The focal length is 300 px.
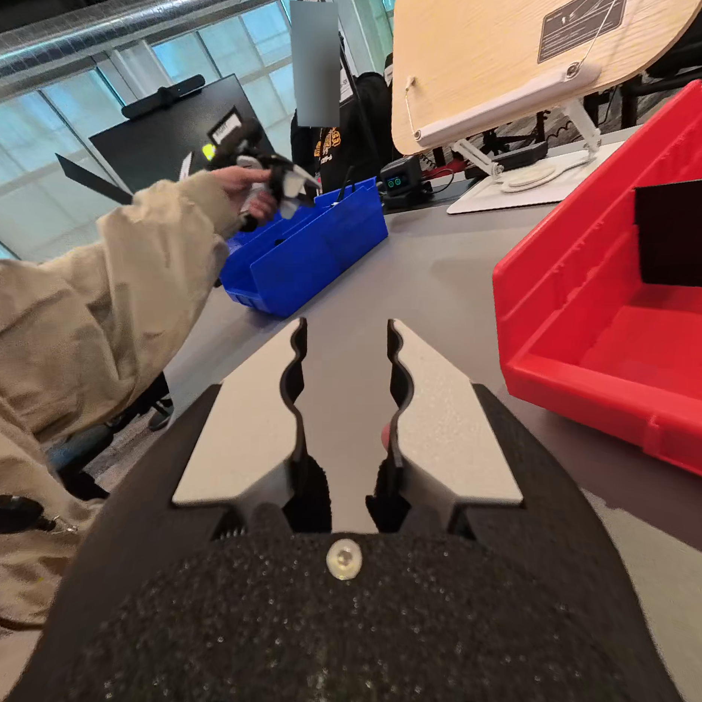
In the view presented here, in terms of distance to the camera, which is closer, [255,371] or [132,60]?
[255,371]

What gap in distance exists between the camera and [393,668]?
39 mm

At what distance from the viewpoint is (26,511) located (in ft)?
0.75

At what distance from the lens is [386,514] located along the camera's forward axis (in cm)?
18.5

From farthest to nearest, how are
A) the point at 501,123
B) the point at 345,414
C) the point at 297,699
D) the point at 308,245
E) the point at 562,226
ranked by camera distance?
the point at 308,245 > the point at 501,123 > the point at 345,414 > the point at 562,226 > the point at 297,699

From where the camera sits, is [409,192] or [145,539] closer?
[145,539]

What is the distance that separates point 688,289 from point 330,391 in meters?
0.28

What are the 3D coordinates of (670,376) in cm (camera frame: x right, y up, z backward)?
(18.0, -1.5, -17.1)

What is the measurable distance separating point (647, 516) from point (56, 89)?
5983mm

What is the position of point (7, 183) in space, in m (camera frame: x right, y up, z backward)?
(-4.122, 2.008, -3.582)

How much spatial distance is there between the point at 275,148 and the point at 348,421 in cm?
594.3

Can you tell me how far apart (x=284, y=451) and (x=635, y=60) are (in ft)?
1.43

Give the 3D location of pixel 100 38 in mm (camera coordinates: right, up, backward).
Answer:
(-2742, 3413, -3280)

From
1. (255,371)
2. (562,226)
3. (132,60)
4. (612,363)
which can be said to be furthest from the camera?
(132,60)

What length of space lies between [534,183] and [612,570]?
1.749 ft

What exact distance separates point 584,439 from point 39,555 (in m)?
0.41

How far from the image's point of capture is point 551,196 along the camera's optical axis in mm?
398

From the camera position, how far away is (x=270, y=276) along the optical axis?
1.491 ft

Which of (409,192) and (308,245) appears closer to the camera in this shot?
(308,245)

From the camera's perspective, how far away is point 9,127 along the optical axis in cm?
348.1

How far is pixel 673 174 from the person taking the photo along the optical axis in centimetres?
22.0

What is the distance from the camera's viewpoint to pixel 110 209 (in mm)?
4128

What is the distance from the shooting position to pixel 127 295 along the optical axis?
42.5cm
